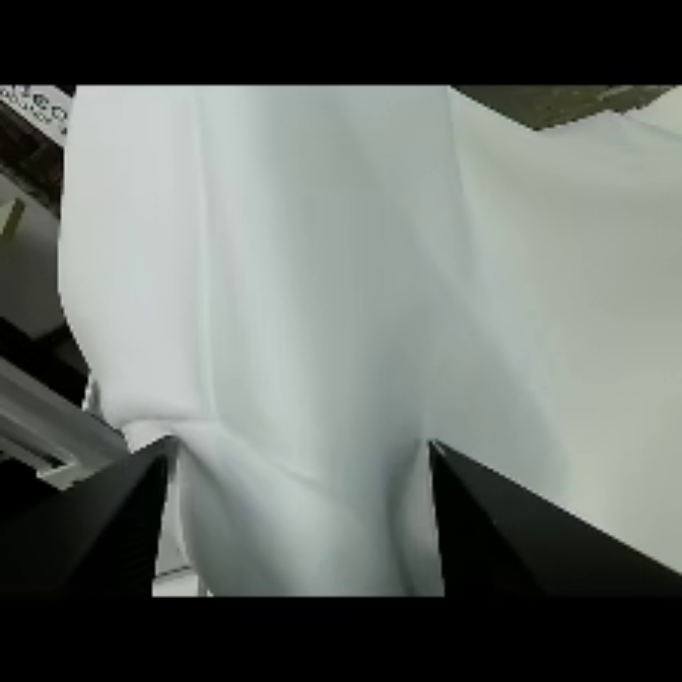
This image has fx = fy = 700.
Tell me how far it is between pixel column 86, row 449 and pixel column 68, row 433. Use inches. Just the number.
0.6
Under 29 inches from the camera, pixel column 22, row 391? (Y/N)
Y.
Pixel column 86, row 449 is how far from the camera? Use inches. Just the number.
16.3
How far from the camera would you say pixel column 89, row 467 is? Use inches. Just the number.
16.4
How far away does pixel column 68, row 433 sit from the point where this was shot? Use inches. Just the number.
15.9
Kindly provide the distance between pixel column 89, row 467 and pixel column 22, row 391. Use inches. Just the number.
2.4
